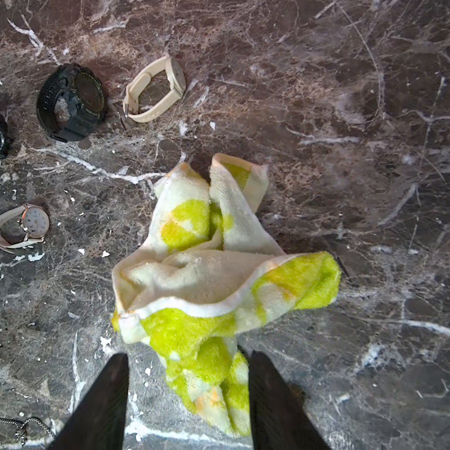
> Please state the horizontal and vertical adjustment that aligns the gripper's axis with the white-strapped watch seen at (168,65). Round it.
Left by 0.02 m and up by 0.08 m.
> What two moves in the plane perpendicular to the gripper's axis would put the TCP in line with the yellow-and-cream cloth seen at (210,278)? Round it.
Right by 0.02 m and down by 0.04 m.
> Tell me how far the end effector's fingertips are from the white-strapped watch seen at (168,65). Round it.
0.24 m.
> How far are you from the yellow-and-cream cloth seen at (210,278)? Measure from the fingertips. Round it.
0.10 m.
